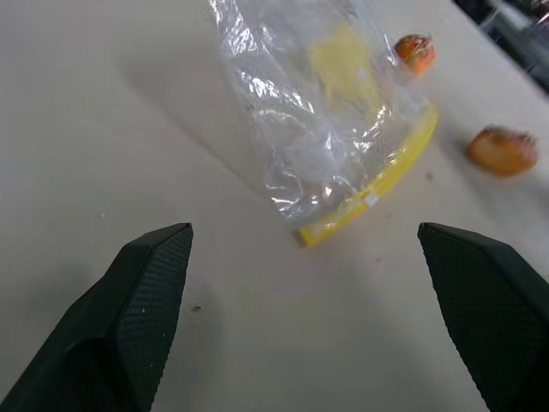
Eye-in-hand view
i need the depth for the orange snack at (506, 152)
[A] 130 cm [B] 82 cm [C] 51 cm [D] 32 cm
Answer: [D]
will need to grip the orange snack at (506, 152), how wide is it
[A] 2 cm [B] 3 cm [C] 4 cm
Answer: [C]
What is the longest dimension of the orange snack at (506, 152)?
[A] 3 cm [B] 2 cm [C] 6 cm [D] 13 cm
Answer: [C]
